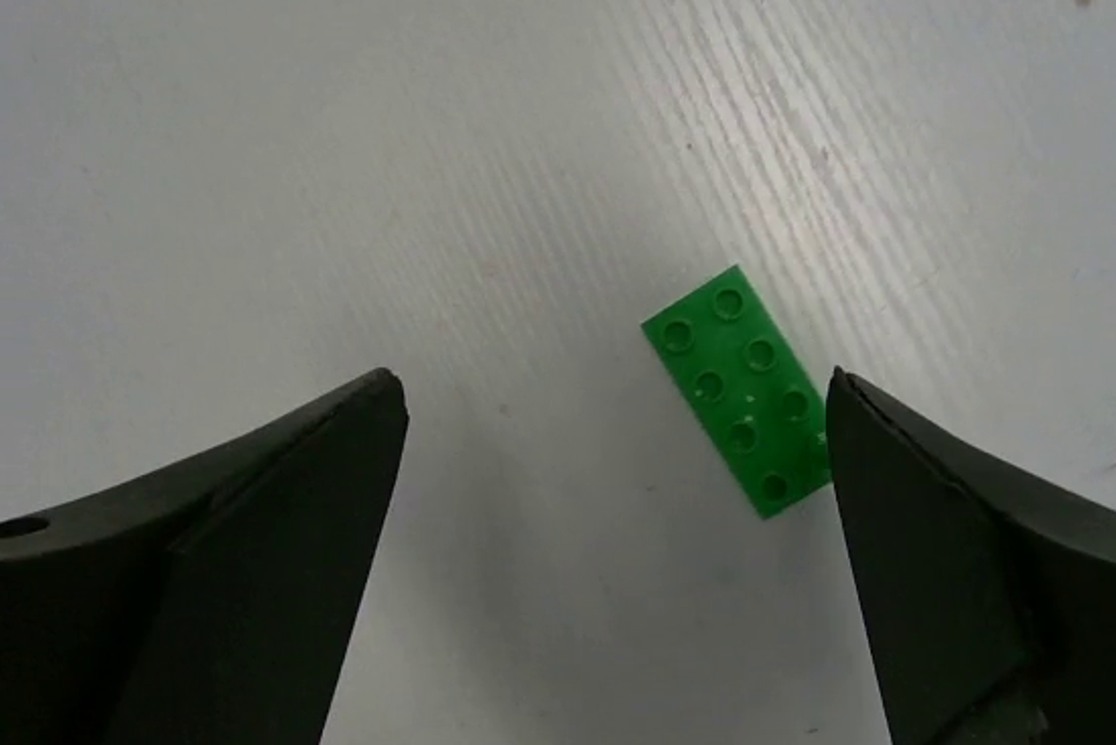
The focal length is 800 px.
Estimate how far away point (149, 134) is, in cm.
24.1
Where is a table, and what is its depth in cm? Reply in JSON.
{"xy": [303, 47], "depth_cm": 23.6}
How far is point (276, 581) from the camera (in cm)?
9.9
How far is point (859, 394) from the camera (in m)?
0.133
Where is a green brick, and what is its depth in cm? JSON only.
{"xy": [739, 392], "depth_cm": 21.8}
